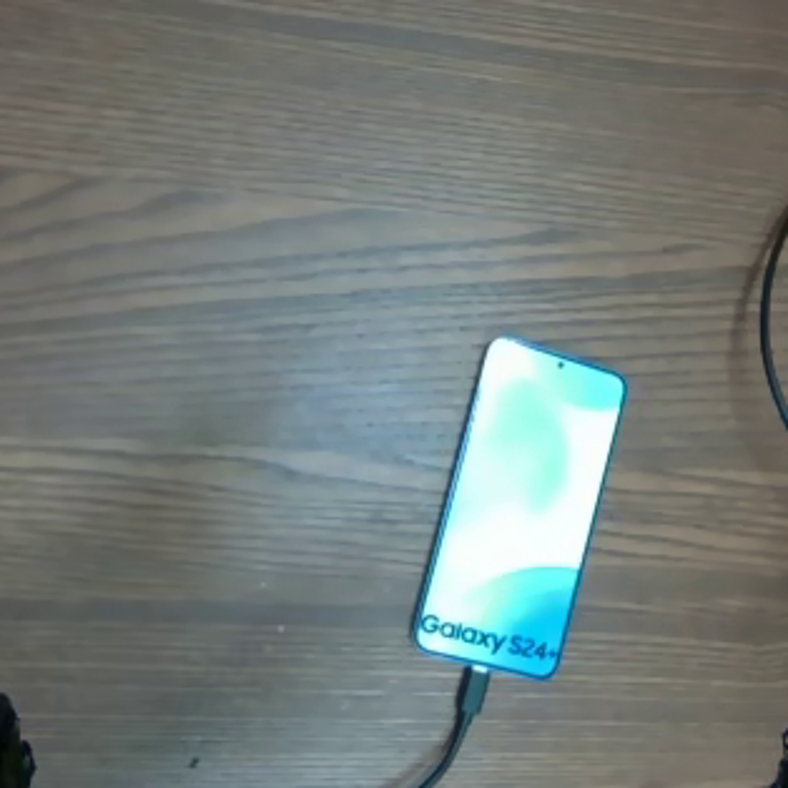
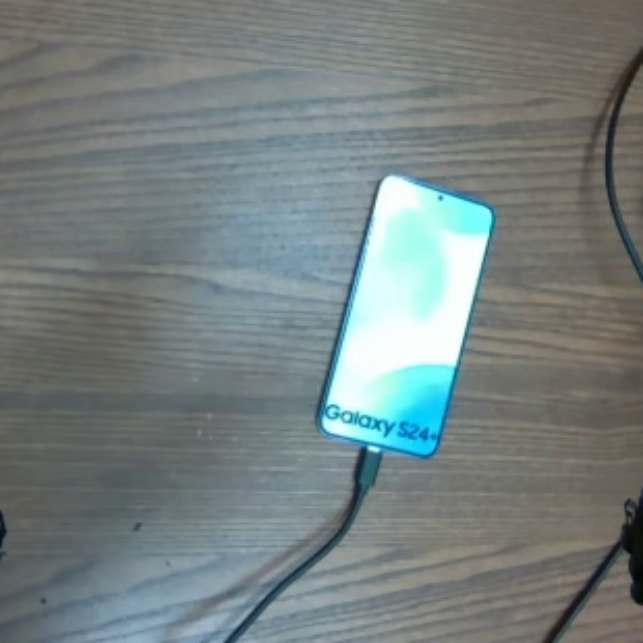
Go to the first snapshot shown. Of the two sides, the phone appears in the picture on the right.
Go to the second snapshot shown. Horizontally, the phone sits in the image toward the right.
